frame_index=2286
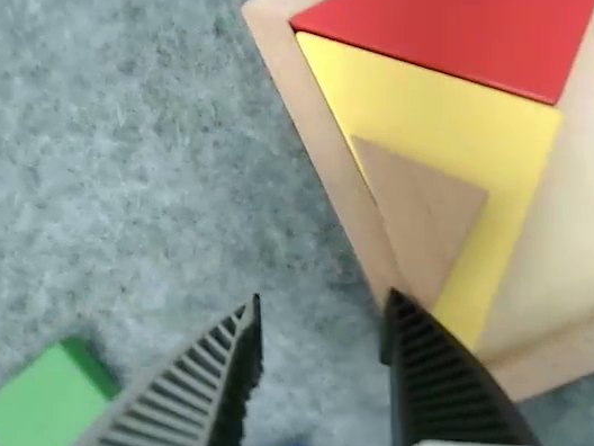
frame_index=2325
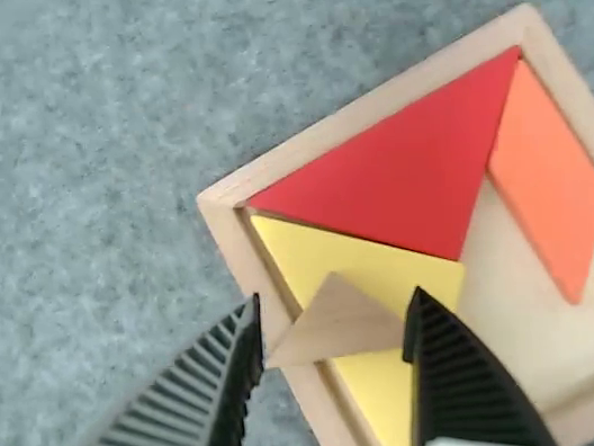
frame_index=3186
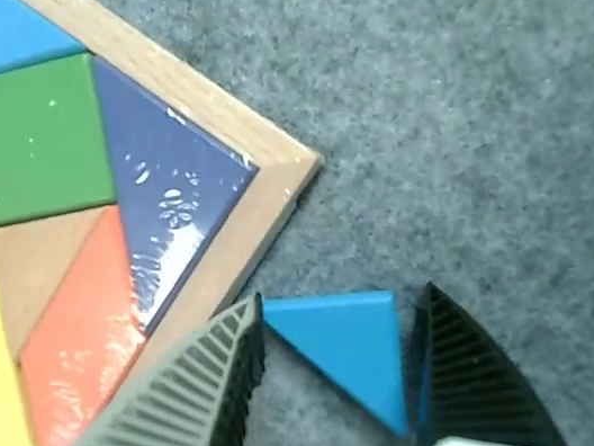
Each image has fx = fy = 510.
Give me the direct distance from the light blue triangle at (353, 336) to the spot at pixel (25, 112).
10.7 cm
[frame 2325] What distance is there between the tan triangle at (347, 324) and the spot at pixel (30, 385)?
11.8 cm
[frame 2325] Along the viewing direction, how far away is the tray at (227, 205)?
17.4 cm
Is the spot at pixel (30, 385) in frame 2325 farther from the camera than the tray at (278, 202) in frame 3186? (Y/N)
Y
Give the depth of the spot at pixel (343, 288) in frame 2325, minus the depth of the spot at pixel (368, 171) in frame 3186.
3.0 cm
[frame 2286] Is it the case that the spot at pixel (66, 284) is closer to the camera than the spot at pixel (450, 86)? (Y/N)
N
